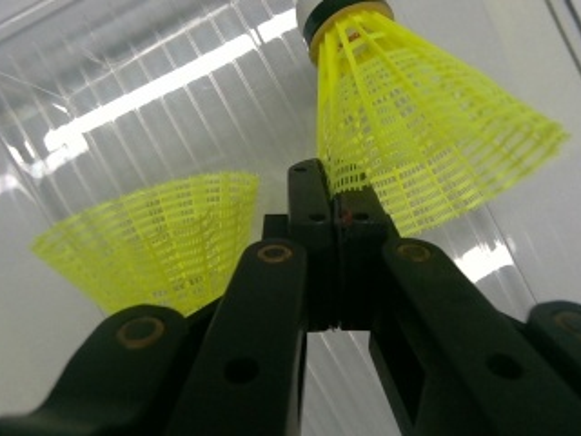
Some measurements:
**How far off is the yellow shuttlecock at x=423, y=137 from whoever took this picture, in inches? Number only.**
3.8

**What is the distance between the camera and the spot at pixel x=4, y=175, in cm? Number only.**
15.3

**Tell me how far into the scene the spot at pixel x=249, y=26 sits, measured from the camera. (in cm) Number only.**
15.0

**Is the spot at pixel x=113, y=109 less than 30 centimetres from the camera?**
Yep

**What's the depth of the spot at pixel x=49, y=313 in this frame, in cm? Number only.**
15.6

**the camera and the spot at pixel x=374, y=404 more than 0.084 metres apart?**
Yep

